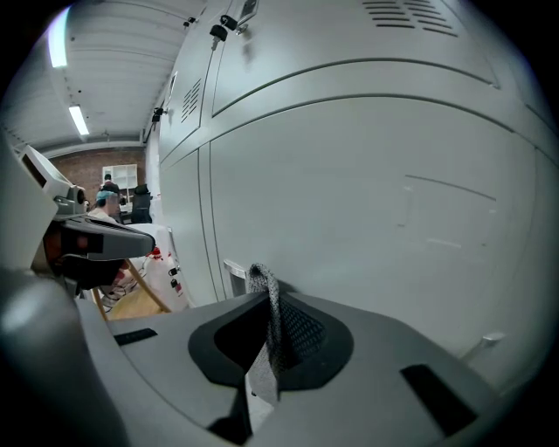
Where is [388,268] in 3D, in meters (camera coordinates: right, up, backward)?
(0.069, -0.028, -0.067)

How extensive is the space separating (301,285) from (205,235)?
14.8cm

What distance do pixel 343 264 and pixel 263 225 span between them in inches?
2.78

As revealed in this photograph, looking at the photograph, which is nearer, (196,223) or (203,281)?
(196,223)

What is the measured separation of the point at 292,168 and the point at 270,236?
0.057 metres

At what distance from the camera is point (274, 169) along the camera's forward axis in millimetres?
96

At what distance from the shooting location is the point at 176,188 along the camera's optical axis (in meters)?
0.213

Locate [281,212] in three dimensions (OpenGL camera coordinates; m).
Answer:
(0.002, 0.009, -0.101)

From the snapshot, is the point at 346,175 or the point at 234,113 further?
the point at 234,113

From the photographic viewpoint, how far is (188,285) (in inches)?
12.47

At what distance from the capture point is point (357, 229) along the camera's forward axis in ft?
0.243

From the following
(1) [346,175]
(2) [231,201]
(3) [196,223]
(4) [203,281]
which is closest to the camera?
(1) [346,175]

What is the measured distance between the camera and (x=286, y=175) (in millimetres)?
91

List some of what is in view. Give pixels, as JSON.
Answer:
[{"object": "grey mesh cloth", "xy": [274, 316]}]

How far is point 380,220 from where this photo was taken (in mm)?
66

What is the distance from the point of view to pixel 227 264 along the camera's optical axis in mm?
157

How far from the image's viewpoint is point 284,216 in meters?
0.100
